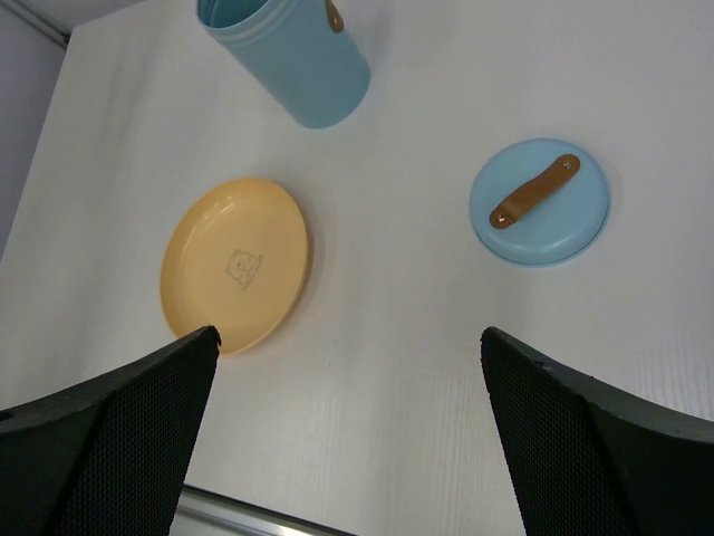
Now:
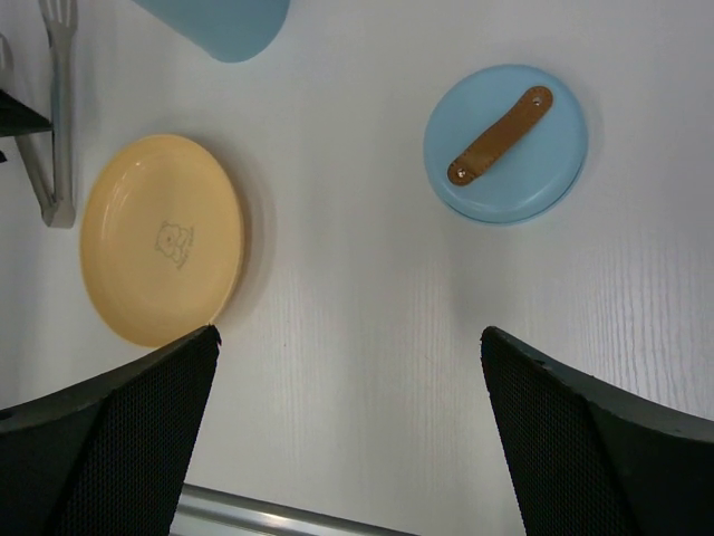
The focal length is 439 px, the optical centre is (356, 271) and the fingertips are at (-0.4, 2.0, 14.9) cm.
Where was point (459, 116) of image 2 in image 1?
[501, 174]
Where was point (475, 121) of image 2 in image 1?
[515, 178]
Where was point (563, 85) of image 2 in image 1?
[589, 155]
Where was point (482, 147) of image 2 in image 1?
[520, 197]
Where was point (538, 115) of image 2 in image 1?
[567, 176]
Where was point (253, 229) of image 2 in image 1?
[314, 261]
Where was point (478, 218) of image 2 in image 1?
[513, 259]
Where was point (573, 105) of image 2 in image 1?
[598, 171]
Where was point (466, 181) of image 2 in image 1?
[505, 225]
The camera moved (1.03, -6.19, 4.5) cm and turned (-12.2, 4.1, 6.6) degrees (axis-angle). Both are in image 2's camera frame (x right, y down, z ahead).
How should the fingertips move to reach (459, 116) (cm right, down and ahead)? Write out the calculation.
Match in image 1: (501, 174)
Lens distortion: small
With the camera's turn undone = (501, 174) rotated by (12.2, -4.1, -6.6) degrees = (458, 57)
Parallax in y = 57 − 116 = -59 px
Pixels from centre = 57 − 271 = -214 px
Depth = (focal length × move down − pixels from centre × move ahead) ÷ parallax = (439 × (-6.19) − (-214) × 4.5) ÷ (-59) = (-2717.41 − (-963)) ÷ (-59) = -1754.41 ÷ (-59) = 29.7 cm
Right of the camera = (x − centre x) × depth ÷ focal length = (459 − 356) × 29.7 ÷ 439 = 7.0 cm
Down from the camera = (y − centre y) × depth ÷ focal length = (116 − 271) × 29.7 ÷ 439 = -10.5 cm
From the fingertips = (right, down, depth) − fingertips = (7.0, -10.5, 29.7) − (-0.4, 2.0, 14.9) = (7.4, -12.5, 14.8) cm
Between the fingers? no
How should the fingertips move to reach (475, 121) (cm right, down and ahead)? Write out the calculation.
Match in image 1: (515, 178)
Lens distortion: small
With the camera's turn undone = (515, 178) rotated by (12.2, -4.1, -6.6) degrees = (473, 60)
Parallax in y = 60 − 121 = -61 px
Pixels from centre = 60 − 271 = -211 px
Depth = (focal length × move down − pixels from centre × move ahead) ÷ parallax = (439 × (-6.19) − (-211) × 4.5) ÷ (-61) = (-2717.41 − (-949.5)) ÷ (-61) = -1767.91 ÷ (-61) = 29.0 cm
Right of the camera = (x − centre x) × depth ÷ focal length = (475 − 356) × 29.0 ÷ 439 = 7.9 cm
Down from the camera = (y − centre y) × depth ÷ focal length = (121 − 271) × 29.0 ÷ 439 = -9.9 cm
From the fingertips = (right, down, depth) − fingertips = (7.9, -9.9, 29.0) − (-0.4, 2.0, 14.9) = (8.3, -11.9, 14.1) cm
Between the fingers? no
